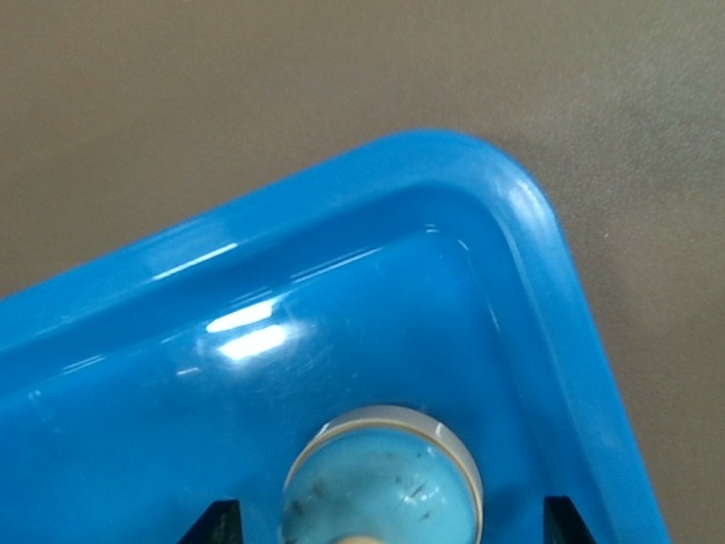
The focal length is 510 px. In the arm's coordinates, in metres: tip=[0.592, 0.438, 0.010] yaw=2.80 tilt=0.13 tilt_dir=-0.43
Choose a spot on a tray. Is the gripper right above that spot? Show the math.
Tray: at (400, 272)
Where the gripper would land: (392, 507)
Offset right in the image ≈ 0.003 m
Offset up in the image ≈ 0.074 m
Image right, in the arm's axes = (cos(yaw), sin(yaw)) = (cos(2.80), sin(2.80)) = (-0.942, 0.335)
Image up, in the arm's axes = (-sin(yaw), cos(yaw)) = (-0.335, -0.942)
Move = offset right · image right + offset up · image up = 0.003 · (-0.942, 0.335) + 0.074 · (-0.335, -0.942) = (-0.028, -0.069) m
New position = tip + move = (0.592, 0.438) + (-0.028, -0.069) = (0.564, 0.369) m
Length of the move = √((-0.028)² + (-0.069)²) = 0.074 m
Lined up (within 0.02 m)? 0.074 ≥ 0.02, so no
